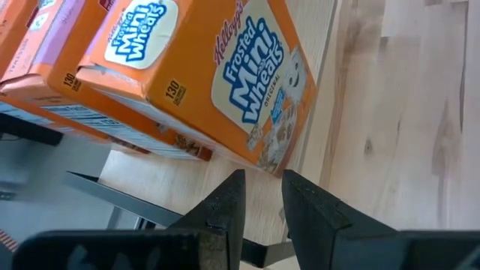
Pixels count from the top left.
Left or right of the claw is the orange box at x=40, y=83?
Left.
